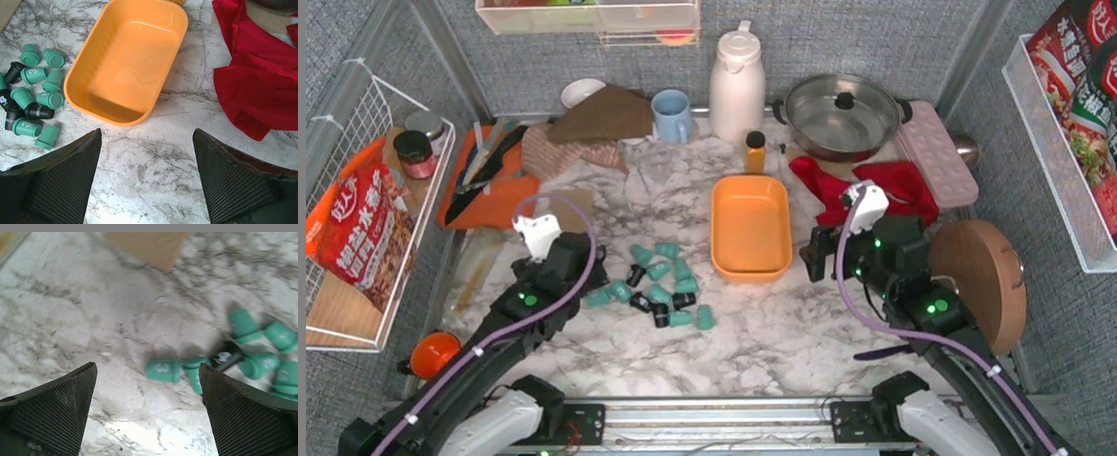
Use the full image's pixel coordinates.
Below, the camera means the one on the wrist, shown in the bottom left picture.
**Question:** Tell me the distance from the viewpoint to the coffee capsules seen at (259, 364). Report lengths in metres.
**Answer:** 0.230

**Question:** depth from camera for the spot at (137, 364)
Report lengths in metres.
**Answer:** 0.252

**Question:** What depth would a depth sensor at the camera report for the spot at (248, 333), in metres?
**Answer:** 0.233

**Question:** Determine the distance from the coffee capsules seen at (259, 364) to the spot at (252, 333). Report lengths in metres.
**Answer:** 0.041

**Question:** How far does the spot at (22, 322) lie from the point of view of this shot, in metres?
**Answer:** 0.243

